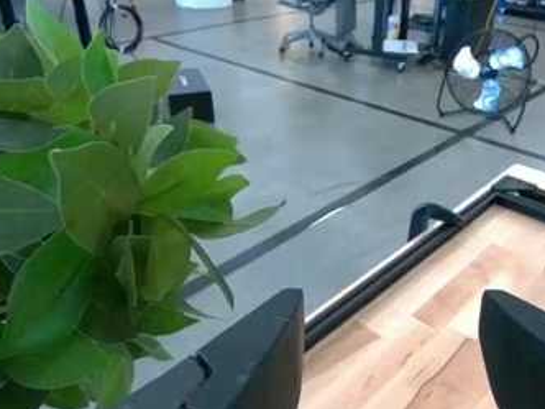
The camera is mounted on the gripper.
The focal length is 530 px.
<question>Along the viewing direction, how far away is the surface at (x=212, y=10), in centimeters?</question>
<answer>491.6 cm</answer>
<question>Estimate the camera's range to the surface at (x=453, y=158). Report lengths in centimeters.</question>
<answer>266.7 cm</answer>
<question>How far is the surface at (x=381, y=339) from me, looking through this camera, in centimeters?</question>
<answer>59.2 cm</answer>
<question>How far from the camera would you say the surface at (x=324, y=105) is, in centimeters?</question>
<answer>342.5 cm</answer>
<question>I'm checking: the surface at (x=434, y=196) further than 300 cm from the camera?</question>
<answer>Nope</answer>
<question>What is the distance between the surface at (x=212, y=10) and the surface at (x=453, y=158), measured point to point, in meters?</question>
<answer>3.064 m</answer>
